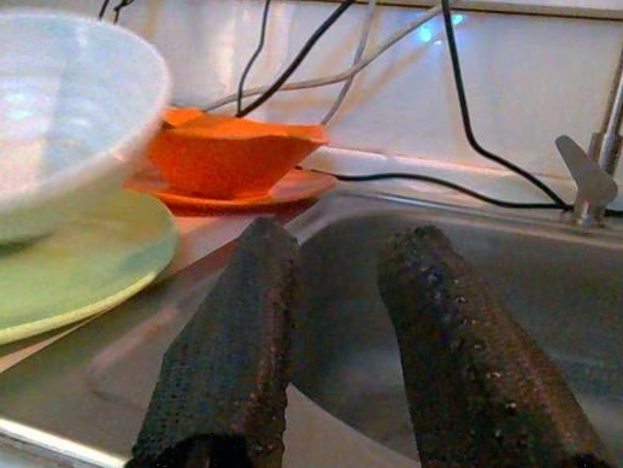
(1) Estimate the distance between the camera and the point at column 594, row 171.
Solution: Depth: 43.1cm.
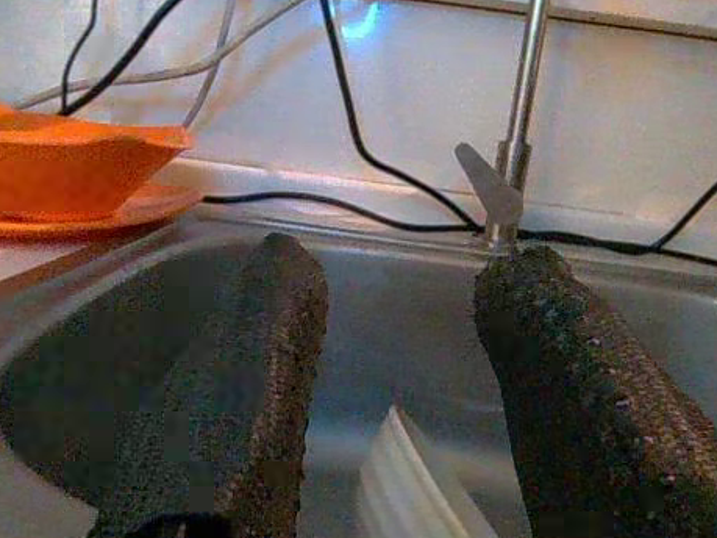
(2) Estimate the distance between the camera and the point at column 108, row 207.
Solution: Depth: 39.2cm.
